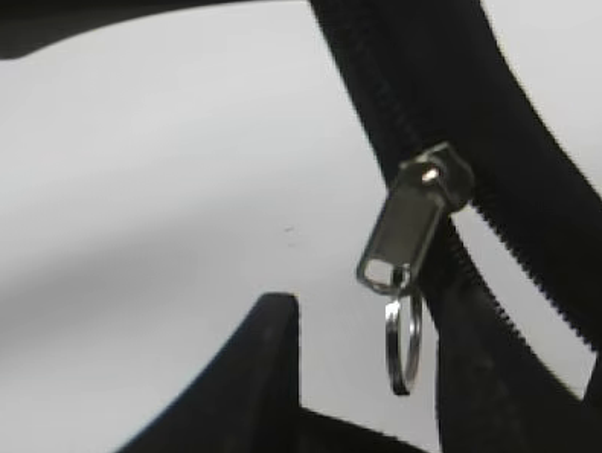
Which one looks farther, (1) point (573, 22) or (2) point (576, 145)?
(1) point (573, 22)

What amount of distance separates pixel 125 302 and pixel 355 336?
0.419ft

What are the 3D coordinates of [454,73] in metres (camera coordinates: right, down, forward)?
(0.022, -0.022, 0.106)

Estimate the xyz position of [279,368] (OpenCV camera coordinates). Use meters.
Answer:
(-0.003, 0.019, 0.100)

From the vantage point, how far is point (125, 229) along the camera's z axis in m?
0.434

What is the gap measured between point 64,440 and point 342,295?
144 mm

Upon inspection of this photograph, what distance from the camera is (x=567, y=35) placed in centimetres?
42.2

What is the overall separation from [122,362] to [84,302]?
0.156 feet

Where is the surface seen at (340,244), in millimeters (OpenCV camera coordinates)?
(20, 9, 383)

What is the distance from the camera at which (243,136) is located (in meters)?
0.449

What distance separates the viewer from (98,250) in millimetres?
429

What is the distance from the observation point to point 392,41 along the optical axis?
0.105 metres

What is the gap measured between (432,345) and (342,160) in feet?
0.408

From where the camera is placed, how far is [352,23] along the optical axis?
104mm

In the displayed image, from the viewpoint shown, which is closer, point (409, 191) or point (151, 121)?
point (409, 191)

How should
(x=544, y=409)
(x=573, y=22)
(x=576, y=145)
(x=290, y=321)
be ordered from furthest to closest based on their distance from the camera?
(x=573, y=22), (x=576, y=145), (x=290, y=321), (x=544, y=409)

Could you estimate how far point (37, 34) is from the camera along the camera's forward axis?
0.126m

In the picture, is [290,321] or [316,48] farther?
[316,48]

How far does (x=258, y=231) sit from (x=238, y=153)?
0.060m

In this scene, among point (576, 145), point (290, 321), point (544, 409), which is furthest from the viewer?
point (576, 145)

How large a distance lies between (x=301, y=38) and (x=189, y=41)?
8.2 centimetres

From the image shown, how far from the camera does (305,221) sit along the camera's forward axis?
0.399m

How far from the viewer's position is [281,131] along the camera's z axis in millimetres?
443
